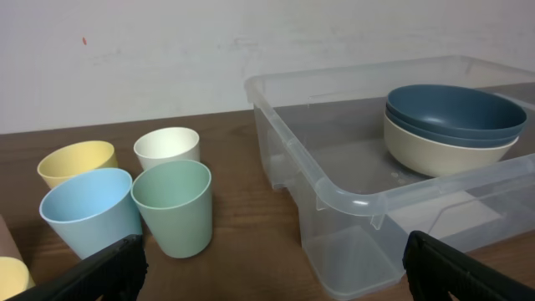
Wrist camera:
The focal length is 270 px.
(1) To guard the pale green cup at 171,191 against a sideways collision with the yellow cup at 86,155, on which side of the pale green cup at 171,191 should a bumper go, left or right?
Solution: Left.
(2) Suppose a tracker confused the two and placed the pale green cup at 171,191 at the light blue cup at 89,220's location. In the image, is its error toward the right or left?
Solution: Left.
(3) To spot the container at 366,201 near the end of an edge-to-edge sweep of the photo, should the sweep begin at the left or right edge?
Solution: Left.
